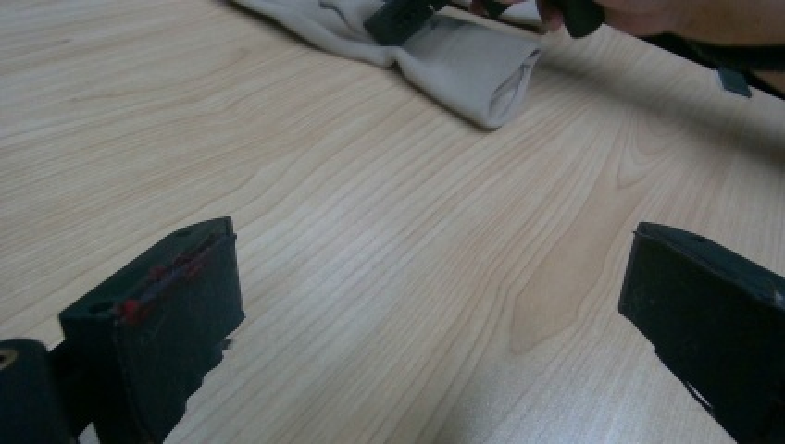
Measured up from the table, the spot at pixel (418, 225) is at zero inches.
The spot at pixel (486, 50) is one inch above the table.
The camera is five inches above the table.
